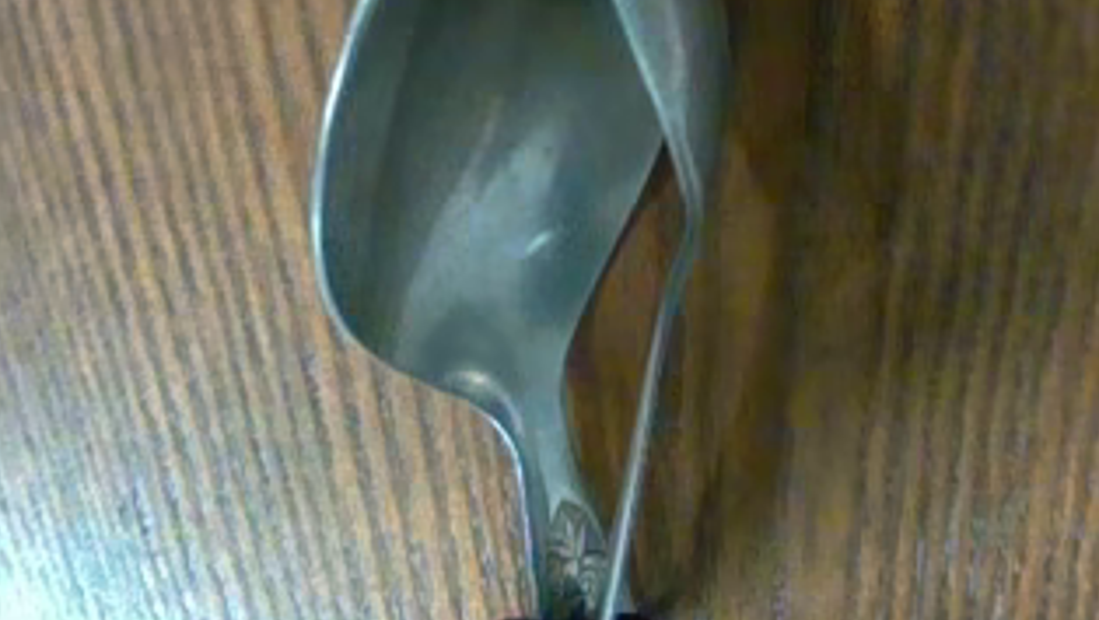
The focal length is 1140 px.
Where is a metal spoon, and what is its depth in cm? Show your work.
Location: (491, 131)
Edges: (318, 188), (620, 227)
Size in pixels = √((620 - 318)² + (227 - 188)²) = 305 px
Real size ≈ 2.3 cm
Distance from the camera = focal length × real size / size in pixels = 1140 × 2.3 / 305 = 8.6 cm
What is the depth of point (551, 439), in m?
0.095
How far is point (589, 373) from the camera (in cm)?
9.4
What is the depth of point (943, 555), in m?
0.104
